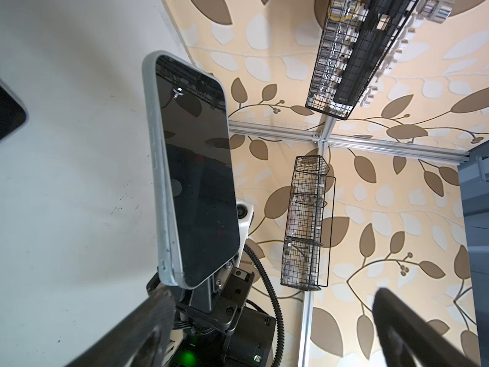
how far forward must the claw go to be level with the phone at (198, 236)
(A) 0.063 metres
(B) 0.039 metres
(A) 0.063 metres
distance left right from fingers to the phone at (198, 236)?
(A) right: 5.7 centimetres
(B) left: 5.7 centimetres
(B) left: 5.7 centimetres
